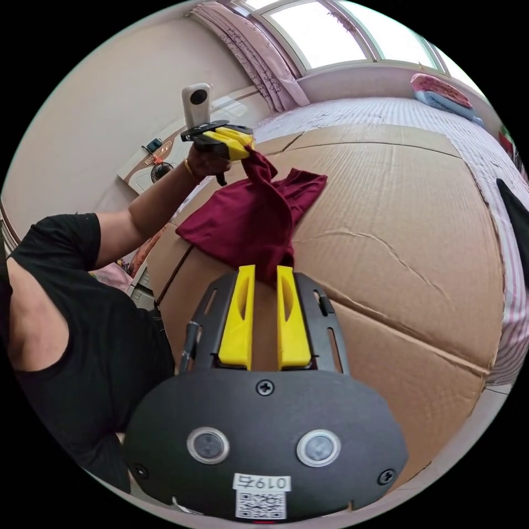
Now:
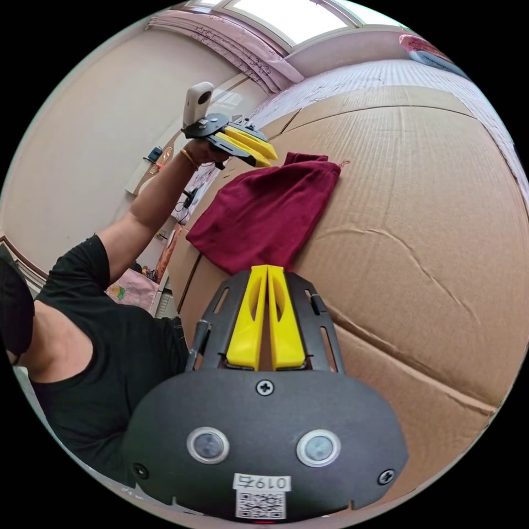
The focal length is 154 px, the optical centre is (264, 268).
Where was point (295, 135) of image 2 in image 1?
[296, 154]
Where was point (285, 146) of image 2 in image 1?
[288, 163]
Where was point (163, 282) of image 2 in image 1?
[138, 276]
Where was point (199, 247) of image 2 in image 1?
[191, 240]
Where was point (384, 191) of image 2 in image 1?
[371, 207]
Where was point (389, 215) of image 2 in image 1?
[374, 224]
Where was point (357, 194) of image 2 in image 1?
[350, 207]
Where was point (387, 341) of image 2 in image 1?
[379, 311]
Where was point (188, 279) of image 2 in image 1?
[173, 271]
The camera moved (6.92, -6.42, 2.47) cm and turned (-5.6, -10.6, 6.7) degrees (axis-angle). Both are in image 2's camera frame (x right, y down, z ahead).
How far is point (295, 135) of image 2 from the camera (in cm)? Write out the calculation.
In image 1: (296, 154)
Lens distortion: too large to triangulate
Depth by eye ≈ 54.5 cm
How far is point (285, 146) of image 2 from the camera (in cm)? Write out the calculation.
In image 1: (288, 163)
Lens distortion: too large to triangulate
Depth by eye ≈ 54.7 cm
